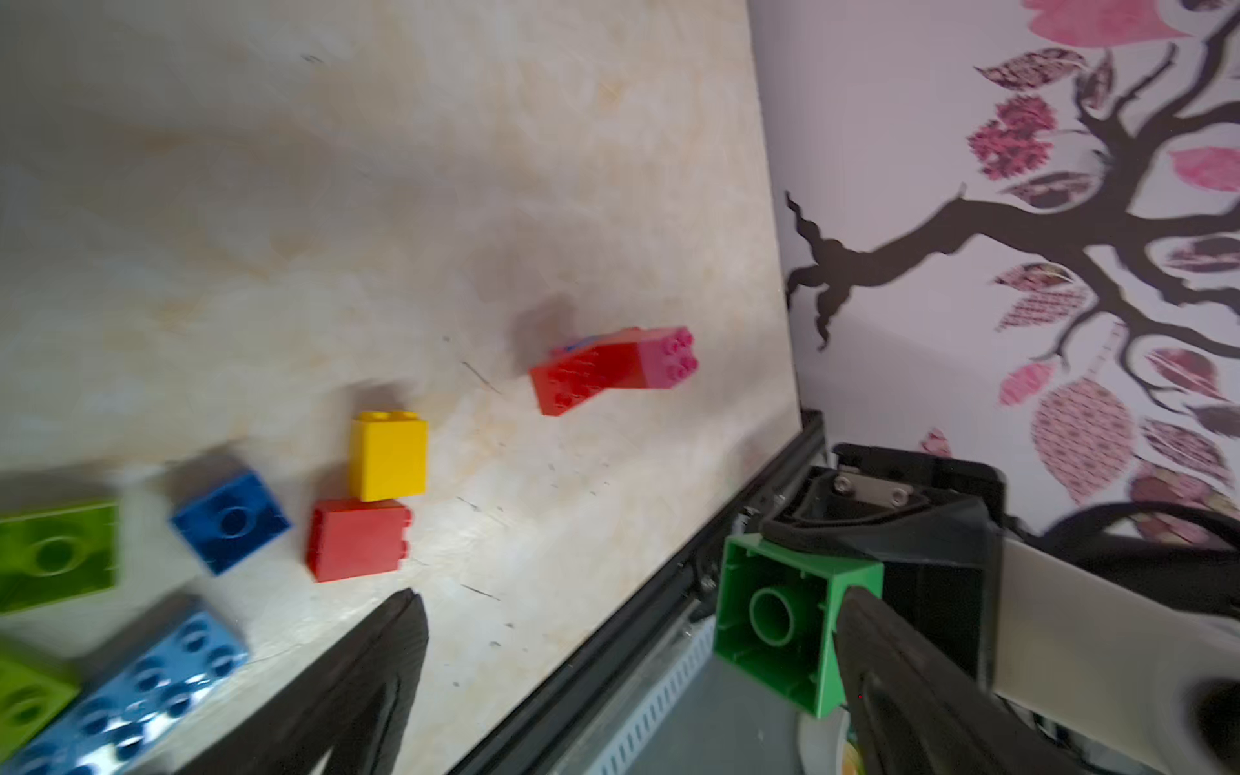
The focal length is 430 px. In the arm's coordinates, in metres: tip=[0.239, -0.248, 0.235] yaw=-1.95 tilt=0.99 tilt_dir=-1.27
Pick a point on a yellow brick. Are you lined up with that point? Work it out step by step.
Yellow brick: pixel (389, 434)
Going straight down, the gripper lands at: (333, 503)
Gap right in the image ≈ 0.022 m
Gap up in the image ≈ 0.031 m
Image right, in the arm's axes = (cos(yaw), sin(yaw)) = (cos(-1.95), sin(-1.95)) = (-0.370, -0.929)
Image up, in the arm's axes = (-sin(yaw), cos(yaw)) = (0.929, -0.370)
Move = gap right * image right + gap up * image up = 0.022 * (-0.370, -0.929) + 0.031 * (0.929, -0.370) = (0.021, -0.032) m
Goal = tip + move = (0.239, -0.248) + (0.021, -0.032) = (0.260, -0.280) m
Distance to move = sqrt(0.021^2 + (-0.032)^2) = 0.038 m
Lined up (within 0.02 m)? 0.038 >= 0.02, so no
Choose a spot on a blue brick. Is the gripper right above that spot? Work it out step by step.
Blue brick: pixel (234, 518)
Going straight down, the gripper lands at: (333, 503)
Gap right in the image ≈ -0.037 m
Gap up in the image ≈ -0.002 m
Image right, in the arm's axes = (cos(yaw), sin(yaw)) = (cos(-1.95), sin(-1.95)) = (-0.370, -0.929)
Image up, in the arm's axes = (-sin(yaw), cos(yaw)) = (0.929, -0.370)
Move = gap right * image right + gap up * image up = -0.037 * (-0.370, -0.929) + (-0.002) * (0.929, -0.370) = (0.012, 0.035) m
Goal = tip + move = (0.239, -0.248) + (0.012, 0.035) = (0.251, -0.213) m
Distance to move = sqrt(0.012^2 + 0.035^2) = 0.037 m
Lined up (within 0.02 m)? 0.037 >= 0.02, so no
